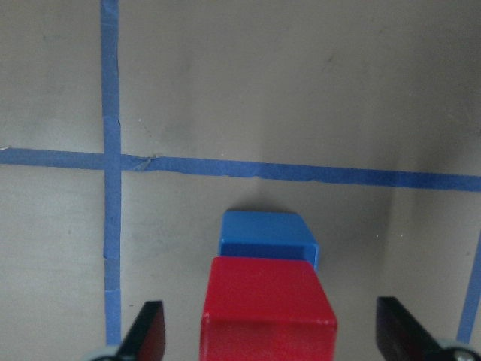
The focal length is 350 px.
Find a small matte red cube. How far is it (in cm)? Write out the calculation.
Position in the image: (267, 311)
Edge pixels: (204, 308), (331, 308)
Size in the image = 331 − 204 = 127 px
Actual size ≈ 4.9 cm
Depth = focal length × actual size ÷ size in the image = 350 × 4.9 ÷ 127 = 13.5 cm
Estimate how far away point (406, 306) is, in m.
0.23
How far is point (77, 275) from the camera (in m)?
0.23
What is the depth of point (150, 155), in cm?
20.9
